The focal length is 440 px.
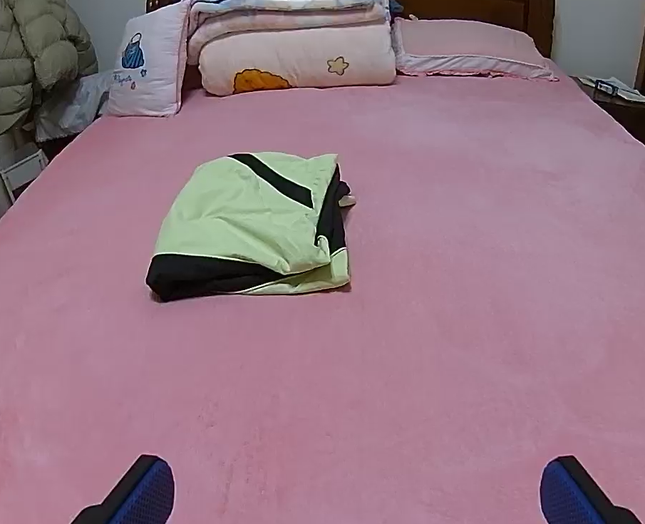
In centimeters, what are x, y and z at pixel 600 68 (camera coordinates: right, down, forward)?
(118.9, -92.2, 154.8)

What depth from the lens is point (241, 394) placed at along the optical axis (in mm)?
401

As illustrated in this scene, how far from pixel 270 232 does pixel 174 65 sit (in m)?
0.934

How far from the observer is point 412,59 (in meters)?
1.347

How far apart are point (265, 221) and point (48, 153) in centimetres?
171.0

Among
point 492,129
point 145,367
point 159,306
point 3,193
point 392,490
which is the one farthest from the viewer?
point 3,193

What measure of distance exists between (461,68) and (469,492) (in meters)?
1.354

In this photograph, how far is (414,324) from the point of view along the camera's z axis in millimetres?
454

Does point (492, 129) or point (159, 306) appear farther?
point (492, 129)

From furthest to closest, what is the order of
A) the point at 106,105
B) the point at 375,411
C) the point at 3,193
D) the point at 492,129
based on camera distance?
the point at 3,193, the point at 106,105, the point at 492,129, the point at 375,411

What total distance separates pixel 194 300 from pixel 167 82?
970 mm

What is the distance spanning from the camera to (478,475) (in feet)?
1.015

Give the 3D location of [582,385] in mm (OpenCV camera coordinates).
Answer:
(252, 112, 362)

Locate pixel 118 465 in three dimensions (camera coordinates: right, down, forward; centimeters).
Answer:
(-19.2, 17.8, 34.3)

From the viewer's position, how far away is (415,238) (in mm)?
581

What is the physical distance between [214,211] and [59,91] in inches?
63.42

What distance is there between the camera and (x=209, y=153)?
35.48 inches

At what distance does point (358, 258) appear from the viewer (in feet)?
1.816

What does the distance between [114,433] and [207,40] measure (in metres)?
1.206

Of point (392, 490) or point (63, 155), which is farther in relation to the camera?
point (63, 155)

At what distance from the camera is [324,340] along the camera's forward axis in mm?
449

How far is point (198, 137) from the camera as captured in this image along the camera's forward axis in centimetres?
100.0

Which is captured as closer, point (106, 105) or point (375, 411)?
point (375, 411)
